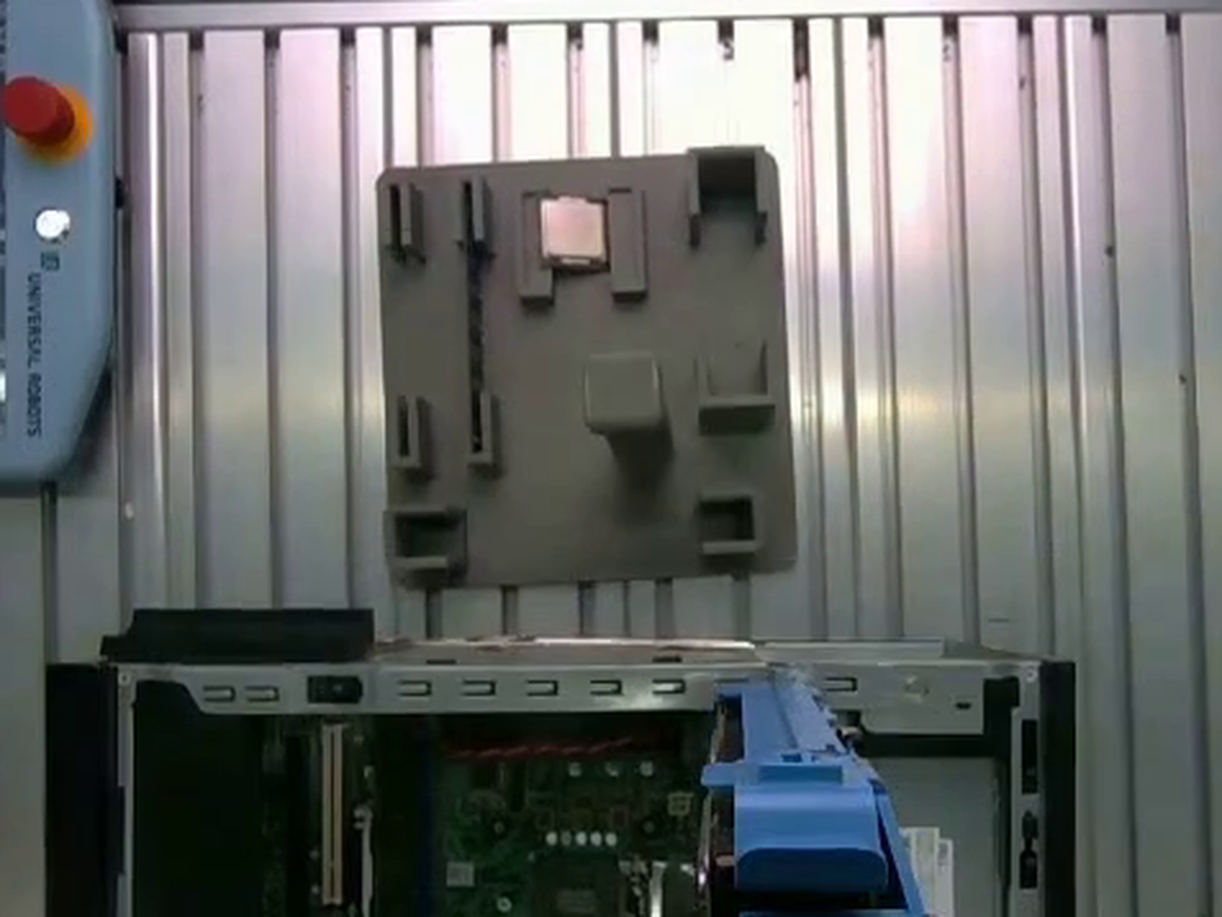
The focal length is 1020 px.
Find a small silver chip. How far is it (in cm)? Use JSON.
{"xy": [571, 219], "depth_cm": 51.6}
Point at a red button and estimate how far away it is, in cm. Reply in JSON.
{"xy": [34, 109], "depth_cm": 47.6}
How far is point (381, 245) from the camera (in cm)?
50.7
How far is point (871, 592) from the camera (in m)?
0.53
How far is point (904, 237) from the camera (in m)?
0.54
